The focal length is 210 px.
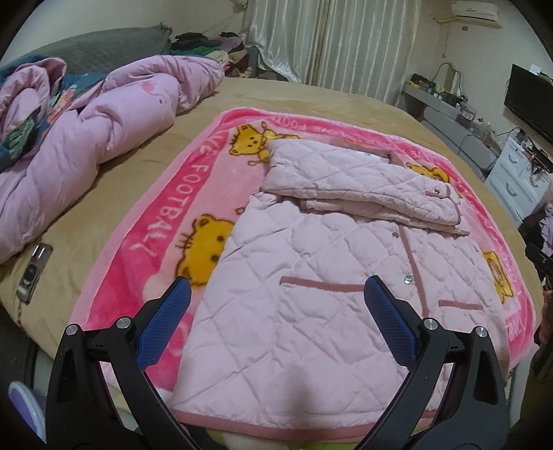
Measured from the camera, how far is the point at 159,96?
0.541 m

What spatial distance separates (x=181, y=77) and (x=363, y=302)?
0.946 metres

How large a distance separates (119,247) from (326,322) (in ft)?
1.124

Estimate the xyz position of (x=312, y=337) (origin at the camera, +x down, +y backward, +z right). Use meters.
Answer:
(0.121, -0.195, 0.037)

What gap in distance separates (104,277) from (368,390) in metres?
0.385

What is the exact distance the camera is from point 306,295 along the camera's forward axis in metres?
0.237

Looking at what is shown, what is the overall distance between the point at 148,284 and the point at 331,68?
9.514ft

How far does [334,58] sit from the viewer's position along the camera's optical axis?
2.032 meters

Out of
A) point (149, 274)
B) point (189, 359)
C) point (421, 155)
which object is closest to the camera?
point (189, 359)

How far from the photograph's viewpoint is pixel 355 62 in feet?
6.720

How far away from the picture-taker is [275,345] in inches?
7.34

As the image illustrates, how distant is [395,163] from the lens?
538 millimetres

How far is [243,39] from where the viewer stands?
76.01 inches

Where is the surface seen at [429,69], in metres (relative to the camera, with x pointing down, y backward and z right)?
(-2.196, -1.874, 2.224)

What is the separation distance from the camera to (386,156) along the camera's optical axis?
1.925 feet

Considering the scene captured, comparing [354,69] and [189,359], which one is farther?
[354,69]

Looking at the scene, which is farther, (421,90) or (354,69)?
(354,69)
